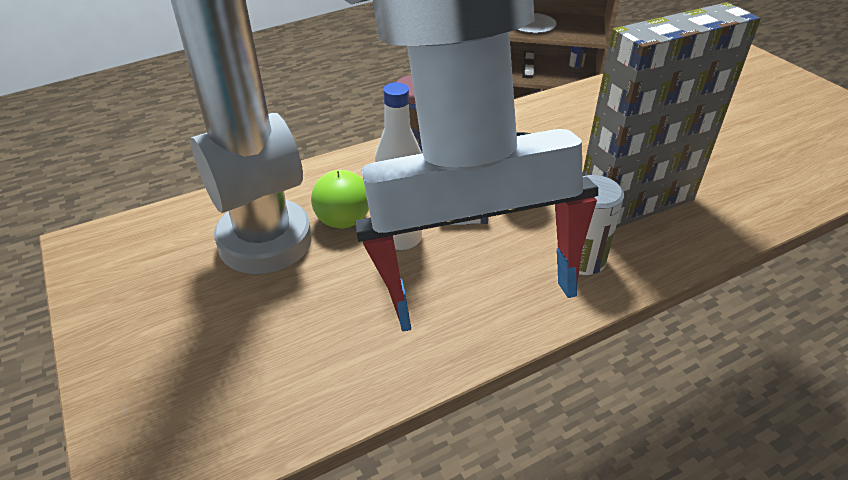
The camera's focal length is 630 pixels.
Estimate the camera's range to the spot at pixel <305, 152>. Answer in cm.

270.8 centimetres.

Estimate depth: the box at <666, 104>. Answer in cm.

78.7 centimetres.

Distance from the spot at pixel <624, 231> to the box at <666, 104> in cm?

19.6 centimetres.

